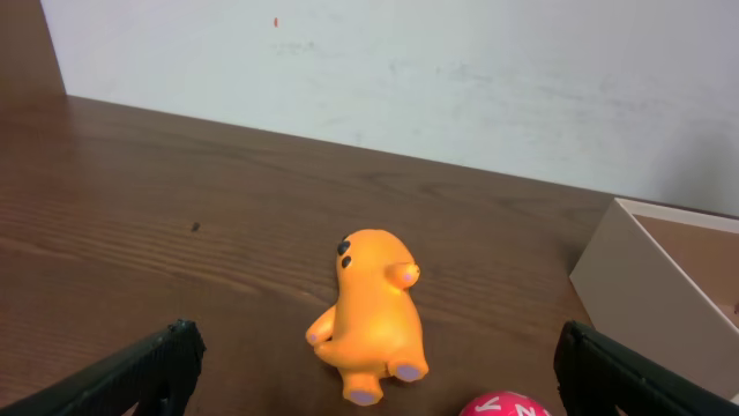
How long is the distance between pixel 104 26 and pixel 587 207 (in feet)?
2.55

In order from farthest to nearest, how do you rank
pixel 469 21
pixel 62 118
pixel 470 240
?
1. pixel 62 118
2. pixel 469 21
3. pixel 470 240

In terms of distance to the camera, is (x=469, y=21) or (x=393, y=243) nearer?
(x=393, y=243)

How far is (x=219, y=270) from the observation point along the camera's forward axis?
0.34 meters

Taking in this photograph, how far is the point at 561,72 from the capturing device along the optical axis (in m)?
0.53

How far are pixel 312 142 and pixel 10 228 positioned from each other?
0.37 metres

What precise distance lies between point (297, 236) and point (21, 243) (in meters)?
0.24

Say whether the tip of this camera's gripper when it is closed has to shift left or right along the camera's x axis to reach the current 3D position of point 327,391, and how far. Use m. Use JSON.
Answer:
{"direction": "left", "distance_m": 0.030}

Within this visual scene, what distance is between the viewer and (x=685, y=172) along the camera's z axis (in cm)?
58.7

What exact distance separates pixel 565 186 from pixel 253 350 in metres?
0.54

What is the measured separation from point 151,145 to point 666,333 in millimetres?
601

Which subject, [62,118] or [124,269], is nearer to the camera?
[124,269]

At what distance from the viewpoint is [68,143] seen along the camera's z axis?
487mm

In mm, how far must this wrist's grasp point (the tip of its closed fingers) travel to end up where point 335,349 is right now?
147

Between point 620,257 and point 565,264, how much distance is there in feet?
0.34

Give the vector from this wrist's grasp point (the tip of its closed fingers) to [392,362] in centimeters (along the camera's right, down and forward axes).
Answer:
(1.3, 5.9, 13.2)

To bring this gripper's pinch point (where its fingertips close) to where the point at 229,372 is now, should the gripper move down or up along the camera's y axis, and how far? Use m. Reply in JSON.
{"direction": "down", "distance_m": 0.079}

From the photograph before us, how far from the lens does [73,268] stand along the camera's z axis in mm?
310

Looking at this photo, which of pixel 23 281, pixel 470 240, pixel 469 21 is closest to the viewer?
pixel 23 281

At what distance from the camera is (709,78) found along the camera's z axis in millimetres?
515

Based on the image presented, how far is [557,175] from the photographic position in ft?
2.00

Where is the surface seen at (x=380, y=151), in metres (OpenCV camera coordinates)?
(0.013, -0.093, 0.614)

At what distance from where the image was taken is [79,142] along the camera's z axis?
0.49 m

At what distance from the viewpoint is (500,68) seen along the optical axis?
53.4cm

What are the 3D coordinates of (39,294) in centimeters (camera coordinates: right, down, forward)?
(-25.5, 6.5, 28.4)

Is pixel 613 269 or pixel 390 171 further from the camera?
pixel 390 171

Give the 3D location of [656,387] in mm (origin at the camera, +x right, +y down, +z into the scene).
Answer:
(51, 32, 66)
